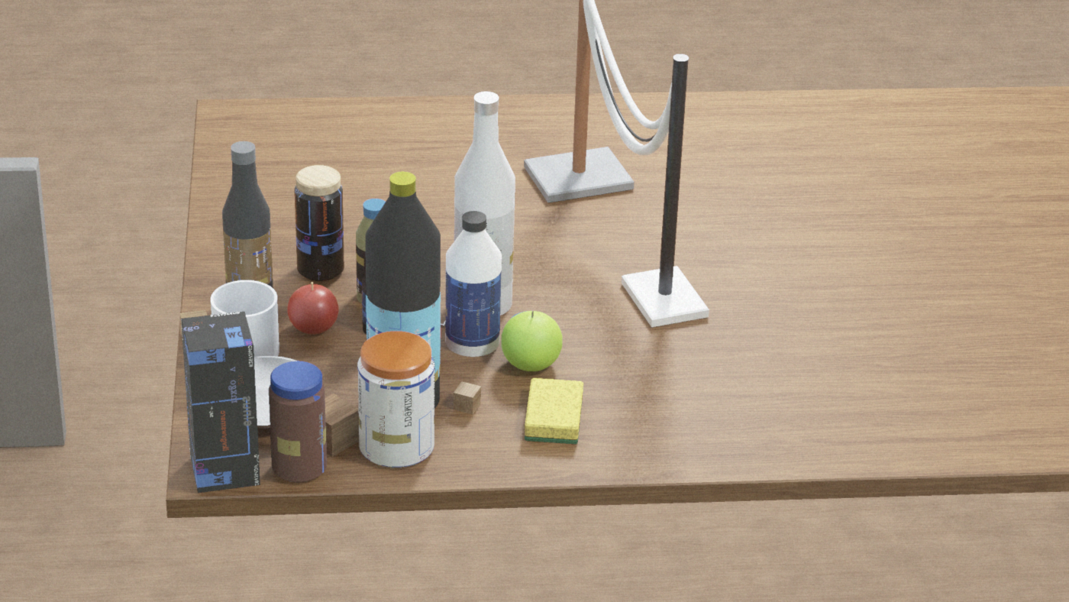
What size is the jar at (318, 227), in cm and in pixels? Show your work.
Real size: about 15.3 cm
Edges: (317, 165), (320, 280)
Size in pixels = sqrt((320 - 317)^2 + (280 - 165)^2) = 115 px
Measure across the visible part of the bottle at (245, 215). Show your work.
Real size: about 5.9 cm
Edges: (222, 216), (269, 214)
Size in pixels = sqrt((269 - 222)^2 + (216 - 214)^2) = 47 px
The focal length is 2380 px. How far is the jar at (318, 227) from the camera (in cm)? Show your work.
Distance = focal length * real size / size in pixels = 2380 * 15.3 / 115 = 316.6 cm
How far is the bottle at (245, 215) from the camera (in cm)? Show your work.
Distance = focal length * real size / size in pixels = 2380 * 5.9 / 47 = 298.8 cm
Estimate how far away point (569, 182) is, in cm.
332.1
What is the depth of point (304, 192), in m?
3.048
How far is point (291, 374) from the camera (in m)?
2.713
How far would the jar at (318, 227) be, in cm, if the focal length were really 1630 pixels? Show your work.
Distance = focal length * real size / size in pixels = 1630 * 15.3 / 115 = 216.9 cm
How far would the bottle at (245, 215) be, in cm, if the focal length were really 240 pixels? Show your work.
Distance = focal length * real size / size in pixels = 240 * 5.9 / 47 = 30.1 cm
